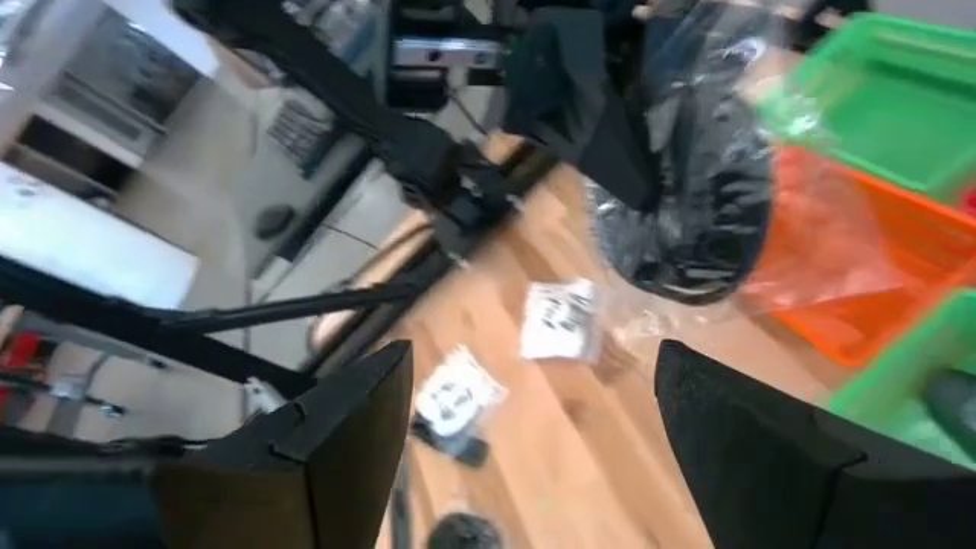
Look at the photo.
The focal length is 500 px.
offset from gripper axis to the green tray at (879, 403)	9.1 inches to the right, 4.9 inches down
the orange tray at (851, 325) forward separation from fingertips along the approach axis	8.7 inches
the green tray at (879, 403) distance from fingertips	12.1 inches
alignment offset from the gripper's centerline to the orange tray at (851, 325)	9.8 inches to the right, 3.9 inches down
